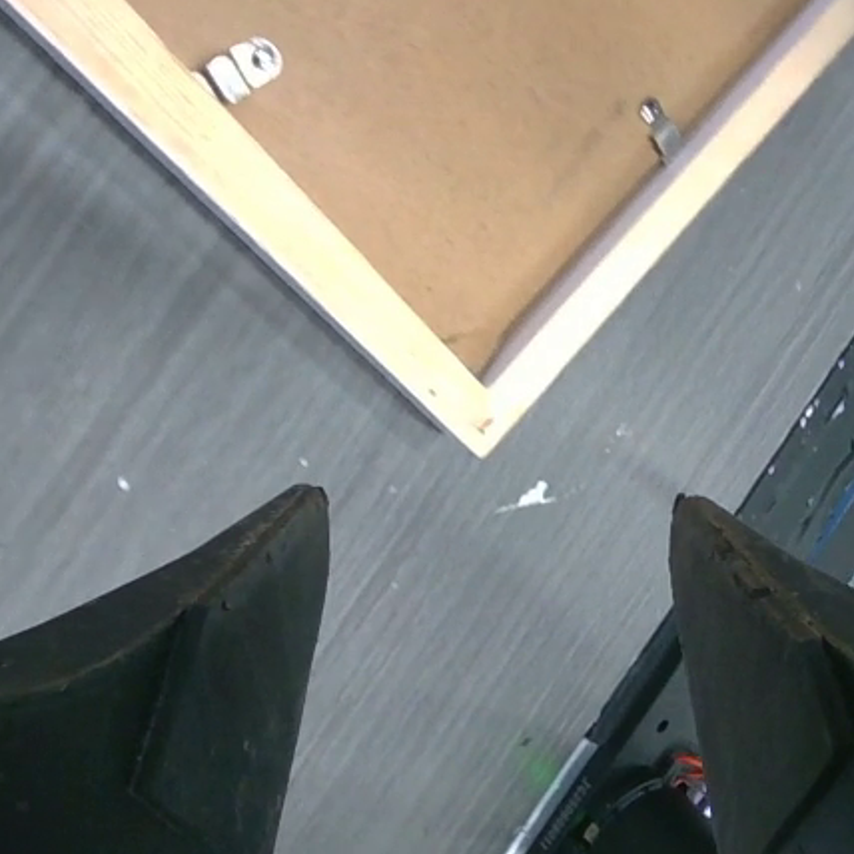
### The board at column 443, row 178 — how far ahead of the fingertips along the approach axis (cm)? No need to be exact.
Approximately 10 centimetres

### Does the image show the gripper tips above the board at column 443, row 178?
No

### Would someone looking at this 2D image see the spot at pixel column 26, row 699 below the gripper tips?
Yes

